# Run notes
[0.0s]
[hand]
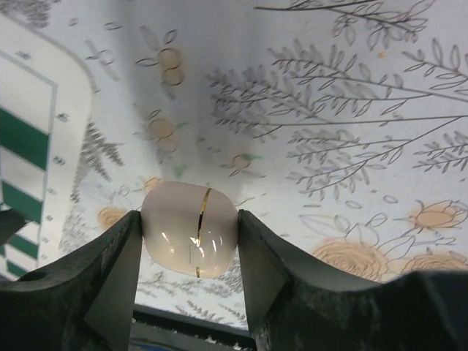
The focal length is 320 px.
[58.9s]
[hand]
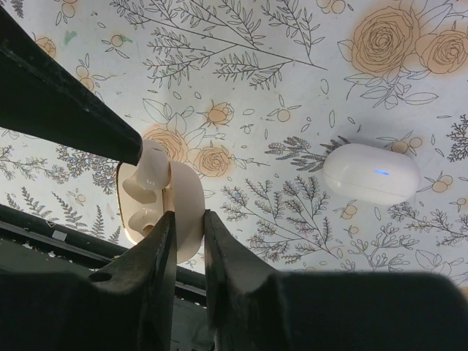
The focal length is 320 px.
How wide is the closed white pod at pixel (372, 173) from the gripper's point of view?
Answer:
Somewhere near 0.039 metres.
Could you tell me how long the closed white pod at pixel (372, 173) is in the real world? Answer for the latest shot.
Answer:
I'd put the closed white pod at pixel (372, 173) at 0.065 metres.
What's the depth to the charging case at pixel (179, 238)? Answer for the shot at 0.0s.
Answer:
The depth is 0.131 metres.
